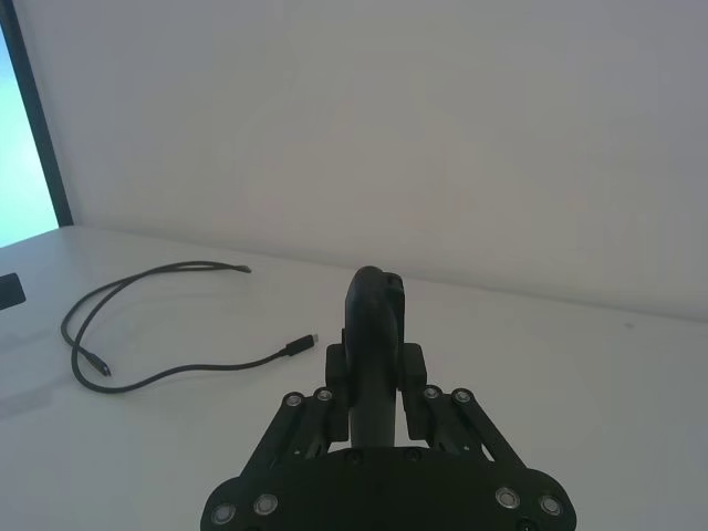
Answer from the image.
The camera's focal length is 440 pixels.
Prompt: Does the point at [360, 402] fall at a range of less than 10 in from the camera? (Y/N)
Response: Y.

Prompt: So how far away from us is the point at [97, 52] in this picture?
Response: Its depth is about 26.8 in.

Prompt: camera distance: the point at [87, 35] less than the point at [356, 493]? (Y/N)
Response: N.

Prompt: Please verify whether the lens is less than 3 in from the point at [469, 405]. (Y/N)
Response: N.

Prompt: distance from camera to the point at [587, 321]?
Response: Around 21.7 in.

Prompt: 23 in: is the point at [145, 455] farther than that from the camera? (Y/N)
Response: N.

